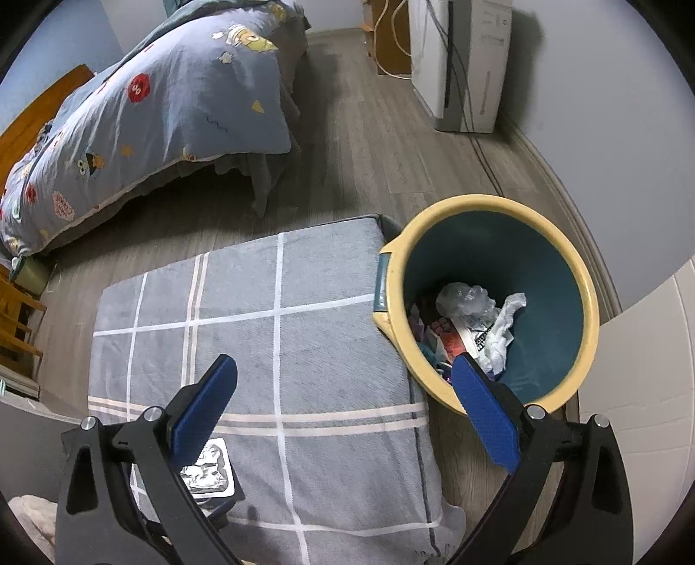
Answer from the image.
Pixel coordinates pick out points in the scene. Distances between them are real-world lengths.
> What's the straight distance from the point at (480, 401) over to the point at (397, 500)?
About 191 millimeters.
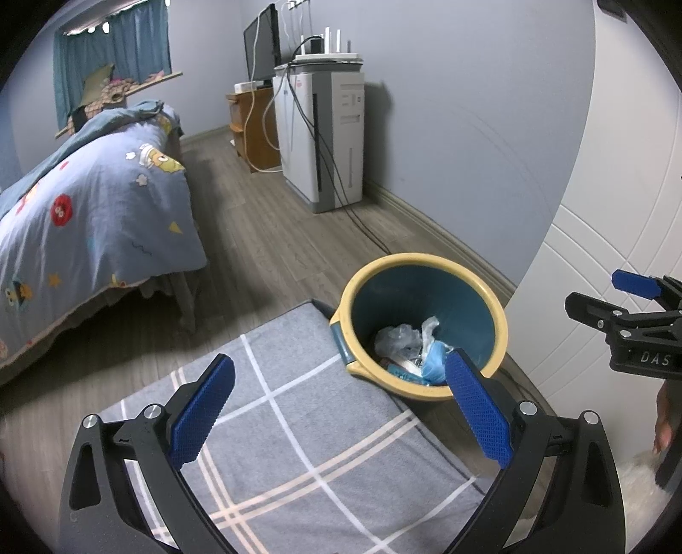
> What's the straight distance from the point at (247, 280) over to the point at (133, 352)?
About 448 millimeters.
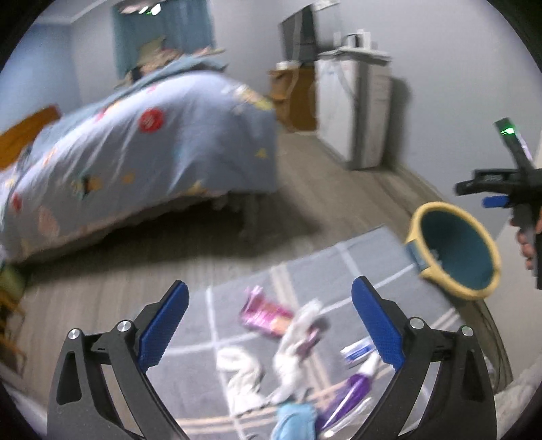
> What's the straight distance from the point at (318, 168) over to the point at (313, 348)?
About 952 millimeters.
